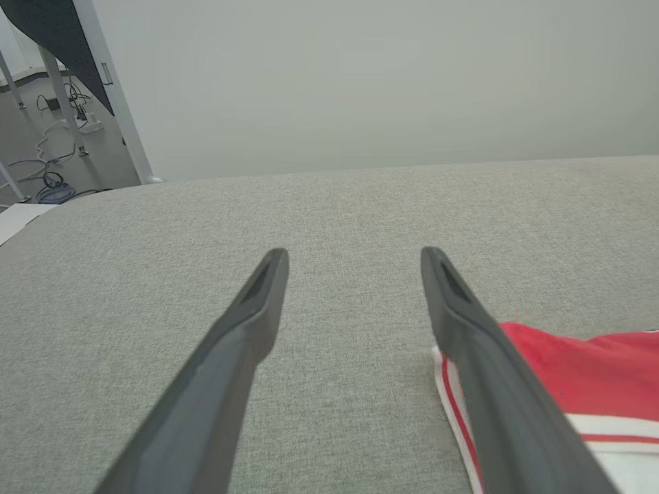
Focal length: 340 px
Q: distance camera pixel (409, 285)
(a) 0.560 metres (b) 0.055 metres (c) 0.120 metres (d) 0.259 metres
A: (d) 0.259 metres
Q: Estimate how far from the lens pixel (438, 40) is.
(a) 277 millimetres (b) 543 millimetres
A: (b) 543 millimetres
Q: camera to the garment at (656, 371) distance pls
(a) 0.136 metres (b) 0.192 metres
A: (b) 0.192 metres
